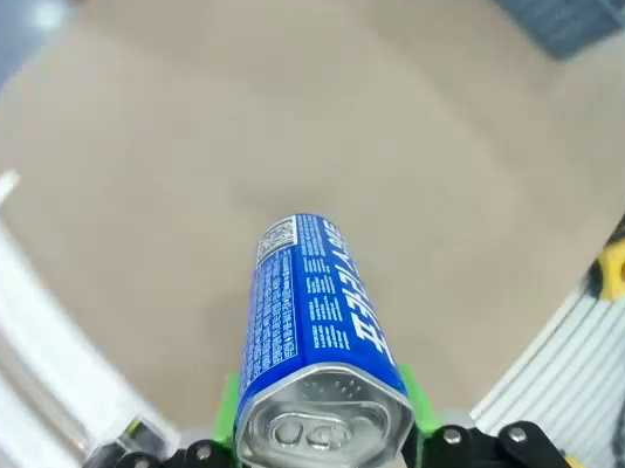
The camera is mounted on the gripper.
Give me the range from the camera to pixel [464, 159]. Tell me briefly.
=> Approximately 38.9 cm.
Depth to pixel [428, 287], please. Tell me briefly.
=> Somewhere near 38.2 cm.
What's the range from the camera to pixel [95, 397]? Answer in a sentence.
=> I'd estimate 34.9 cm.
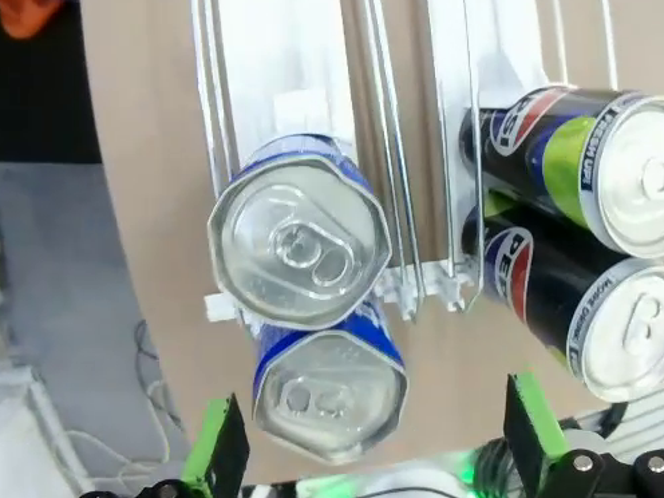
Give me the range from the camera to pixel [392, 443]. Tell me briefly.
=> Approximately 33.4 cm.
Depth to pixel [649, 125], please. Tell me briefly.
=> Somewhere near 13.0 cm.
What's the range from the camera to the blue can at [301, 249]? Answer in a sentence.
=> I'd estimate 13.9 cm.
